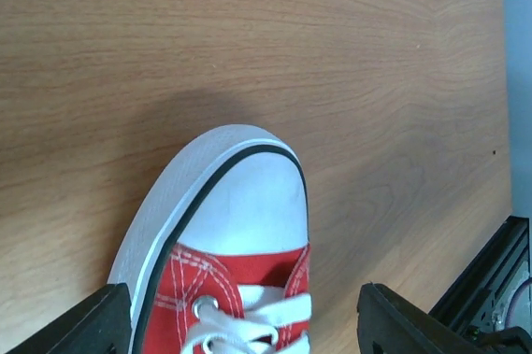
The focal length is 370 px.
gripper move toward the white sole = left: 0.015 meters, up: 0.020 meters, forward: 0.058 meters
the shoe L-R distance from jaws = left: 0.011 meters
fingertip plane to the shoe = 0.036 meters
